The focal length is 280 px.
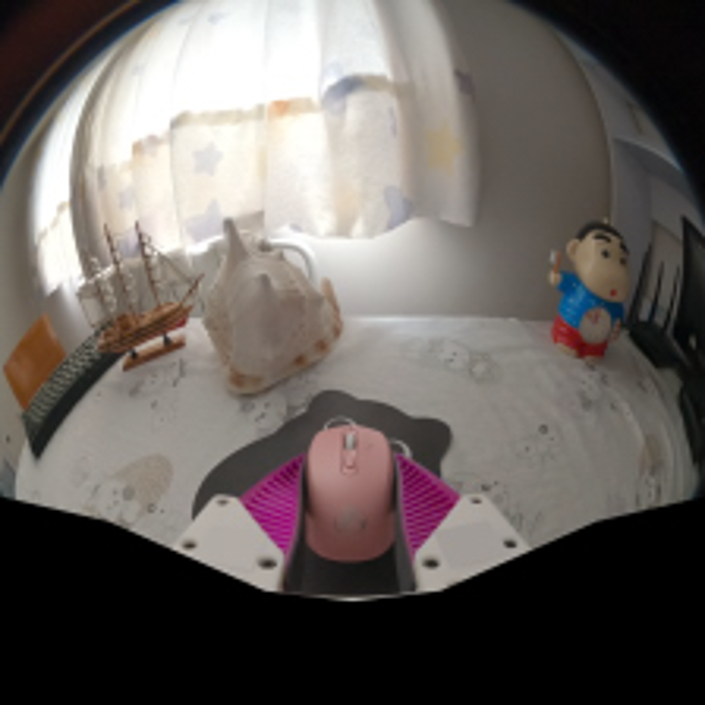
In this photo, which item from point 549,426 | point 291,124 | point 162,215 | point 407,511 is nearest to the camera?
point 407,511

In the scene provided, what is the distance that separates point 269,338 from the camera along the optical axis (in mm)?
298

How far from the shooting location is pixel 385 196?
0.435 m

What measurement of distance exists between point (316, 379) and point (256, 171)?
51.6 cm

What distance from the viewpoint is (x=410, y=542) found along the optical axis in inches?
2.88

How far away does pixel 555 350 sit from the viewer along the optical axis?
352 mm

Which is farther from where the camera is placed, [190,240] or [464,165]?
[190,240]

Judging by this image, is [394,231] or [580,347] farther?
[394,231]

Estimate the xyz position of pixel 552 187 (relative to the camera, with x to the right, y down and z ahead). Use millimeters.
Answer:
(495, -408, 443)

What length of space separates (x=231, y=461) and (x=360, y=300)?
543 millimetres

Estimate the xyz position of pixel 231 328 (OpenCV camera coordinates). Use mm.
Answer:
(-143, -27, 303)

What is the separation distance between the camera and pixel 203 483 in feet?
0.707

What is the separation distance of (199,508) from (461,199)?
2.066 feet

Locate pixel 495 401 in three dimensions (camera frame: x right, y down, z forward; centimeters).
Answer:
(16.8, 5.9, 29.0)

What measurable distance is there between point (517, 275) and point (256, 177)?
69.0 centimetres

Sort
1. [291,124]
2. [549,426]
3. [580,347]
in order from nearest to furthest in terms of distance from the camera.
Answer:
[549,426] < [580,347] < [291,124]

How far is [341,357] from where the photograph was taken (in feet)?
1.225

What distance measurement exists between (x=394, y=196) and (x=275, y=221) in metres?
0.264

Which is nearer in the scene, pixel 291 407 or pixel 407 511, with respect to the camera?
pixel 407 511

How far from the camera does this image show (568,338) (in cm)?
34.3

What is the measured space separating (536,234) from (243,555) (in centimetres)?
76.9

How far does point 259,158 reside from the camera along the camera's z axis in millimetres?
488

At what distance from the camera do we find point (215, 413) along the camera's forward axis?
29.1cm
